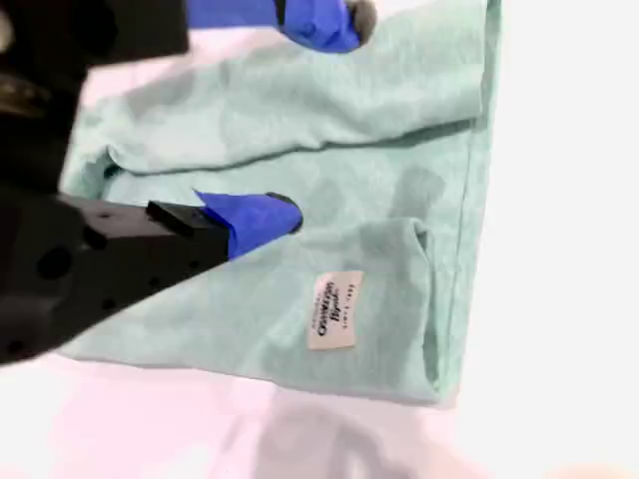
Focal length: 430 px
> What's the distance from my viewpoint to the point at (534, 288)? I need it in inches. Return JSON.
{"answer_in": 5.2}
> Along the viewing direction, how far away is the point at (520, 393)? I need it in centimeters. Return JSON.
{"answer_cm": 13.0}
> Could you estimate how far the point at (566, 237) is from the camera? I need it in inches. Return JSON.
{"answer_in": 5.1}
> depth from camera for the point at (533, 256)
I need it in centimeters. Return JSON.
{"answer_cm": 13.4}
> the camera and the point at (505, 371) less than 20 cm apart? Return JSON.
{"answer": true}
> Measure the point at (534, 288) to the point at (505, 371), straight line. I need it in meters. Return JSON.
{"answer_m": 0.029}
